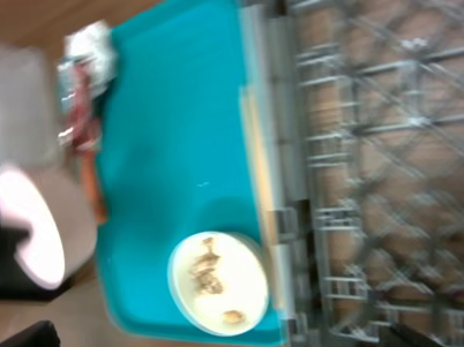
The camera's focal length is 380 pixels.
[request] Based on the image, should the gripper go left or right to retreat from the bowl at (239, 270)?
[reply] left
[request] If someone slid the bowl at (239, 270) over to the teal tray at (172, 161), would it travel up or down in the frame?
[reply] up
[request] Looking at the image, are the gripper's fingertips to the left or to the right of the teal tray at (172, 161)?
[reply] right
